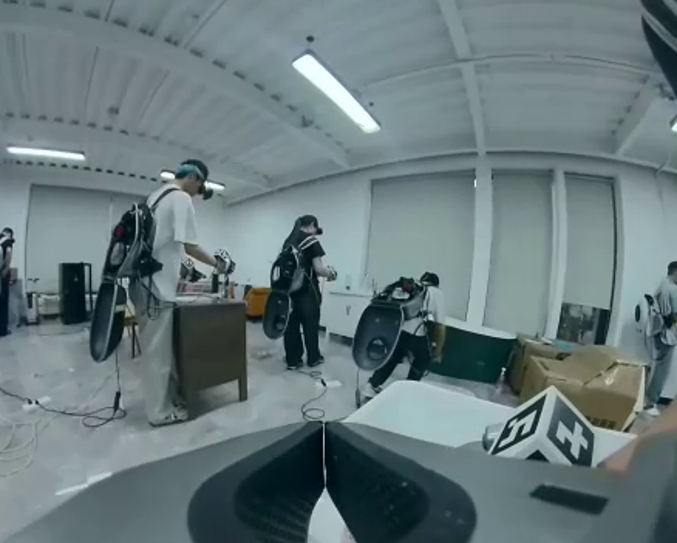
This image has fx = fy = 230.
Q: What is the depth value of the spot at pixel [291, 143]?
A: 3.36 m.
Q: Depth of the spot at pixel [458, 350] from the viewer?
A: 2.33 m.
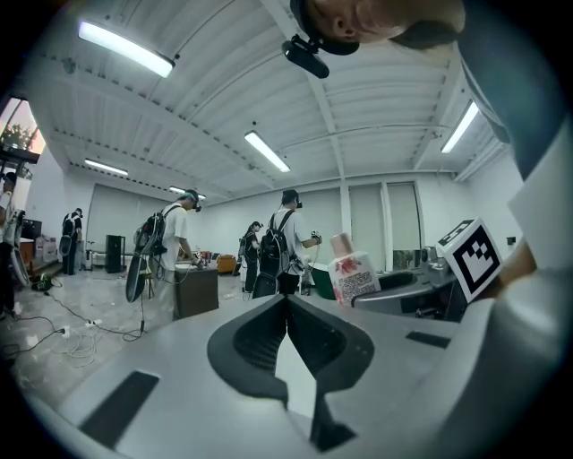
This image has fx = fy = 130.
Q: What is the depth value of the spot at pixel [207, 240]?
A: 5.32 m.
Q: Depth of the spot at pixel [227, 194] from the viewer?
A: 4.60 m.
